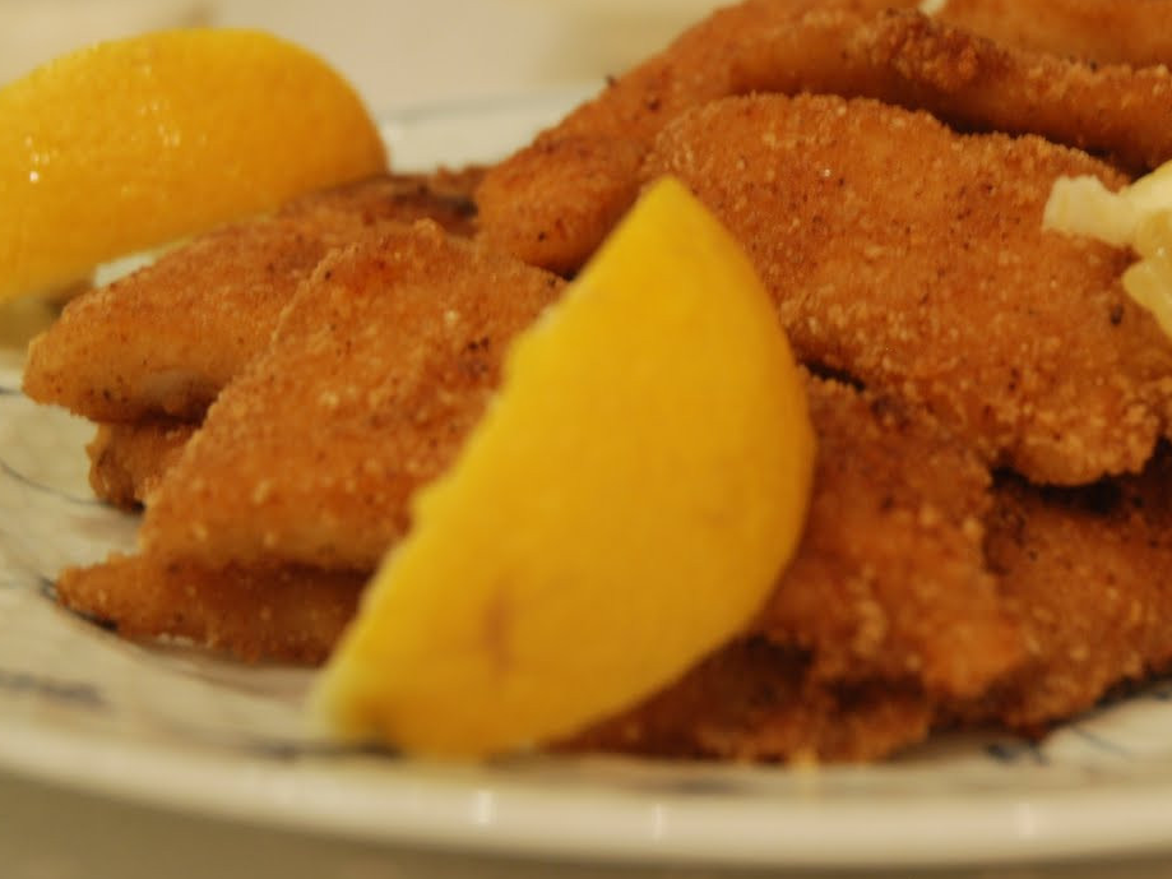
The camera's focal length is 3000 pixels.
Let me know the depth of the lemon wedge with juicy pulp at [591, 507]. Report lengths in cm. I'd say 30.0 cm.
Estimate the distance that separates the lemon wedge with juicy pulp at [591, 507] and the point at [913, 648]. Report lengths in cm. Approximately 4.3 cm.
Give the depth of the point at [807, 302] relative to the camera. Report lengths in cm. I'd say 36.7 cm.
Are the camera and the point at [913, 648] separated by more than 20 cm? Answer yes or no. yes
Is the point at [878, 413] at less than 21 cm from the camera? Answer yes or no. no
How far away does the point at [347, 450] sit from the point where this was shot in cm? Its depth is about 33.2 cm.
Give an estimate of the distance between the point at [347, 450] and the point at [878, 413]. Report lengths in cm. About 6.2 cm.
